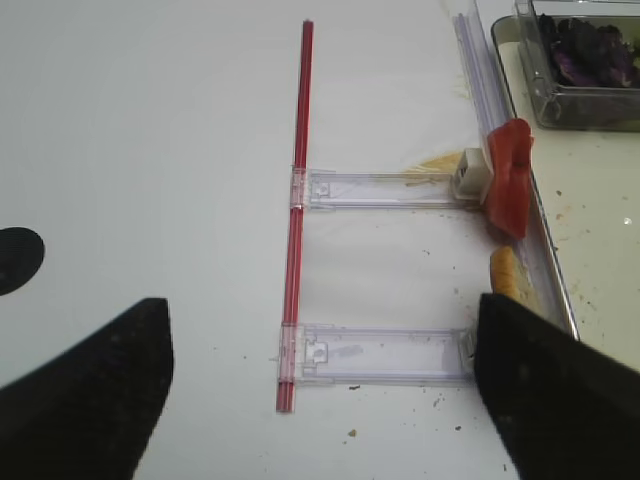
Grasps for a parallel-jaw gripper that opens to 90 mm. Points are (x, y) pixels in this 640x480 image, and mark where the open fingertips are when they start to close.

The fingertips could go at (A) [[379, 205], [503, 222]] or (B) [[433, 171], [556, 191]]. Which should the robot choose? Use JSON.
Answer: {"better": "B", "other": "finger_hits_object"}

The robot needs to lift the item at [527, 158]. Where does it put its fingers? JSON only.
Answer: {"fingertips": [[450, 180], [537, 182]]}

